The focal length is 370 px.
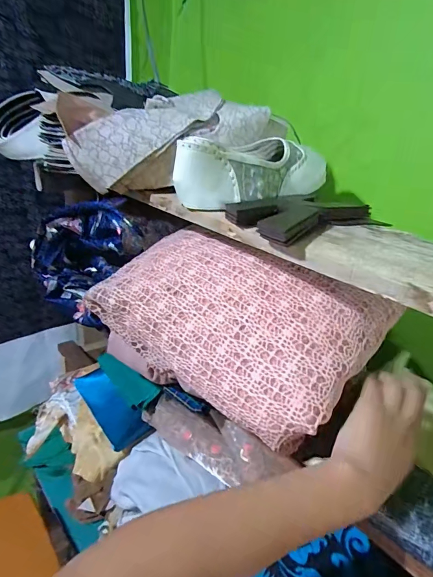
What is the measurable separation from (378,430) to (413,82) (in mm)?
719

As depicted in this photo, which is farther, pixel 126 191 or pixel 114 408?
pixel 114 408

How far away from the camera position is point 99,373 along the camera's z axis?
0.630 meters

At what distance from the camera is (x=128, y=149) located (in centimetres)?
45.2

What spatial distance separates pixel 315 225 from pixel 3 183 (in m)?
0.717

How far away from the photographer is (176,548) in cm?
24.1

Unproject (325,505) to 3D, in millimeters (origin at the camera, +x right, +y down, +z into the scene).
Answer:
(82, 162, 274)

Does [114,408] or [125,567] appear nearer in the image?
[125,567]

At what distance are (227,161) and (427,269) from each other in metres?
0.239

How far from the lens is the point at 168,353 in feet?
1.301

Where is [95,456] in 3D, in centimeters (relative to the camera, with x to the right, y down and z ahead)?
(-20.0, 27.7, 60.4)

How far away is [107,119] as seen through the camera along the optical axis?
45.1cm

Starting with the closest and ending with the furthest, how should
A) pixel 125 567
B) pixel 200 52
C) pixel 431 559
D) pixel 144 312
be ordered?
pixel 125 567, pixel 431 559, pixel 144 312, pixel 200 52

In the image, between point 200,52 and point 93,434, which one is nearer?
point 93,434

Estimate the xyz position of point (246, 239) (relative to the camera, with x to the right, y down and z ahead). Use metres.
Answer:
(0.032, -0.051, 0.383)

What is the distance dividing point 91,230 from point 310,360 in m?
0.378

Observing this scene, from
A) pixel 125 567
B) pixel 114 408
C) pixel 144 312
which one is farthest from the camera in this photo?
pixel 114 408

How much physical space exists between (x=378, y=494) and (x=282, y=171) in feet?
1.250

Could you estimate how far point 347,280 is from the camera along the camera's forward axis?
30.3 centimetres

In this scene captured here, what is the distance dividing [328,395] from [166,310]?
18.3 centimetres

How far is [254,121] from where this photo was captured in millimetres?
514

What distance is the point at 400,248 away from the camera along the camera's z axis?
0.356 metres

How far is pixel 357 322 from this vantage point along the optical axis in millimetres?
372
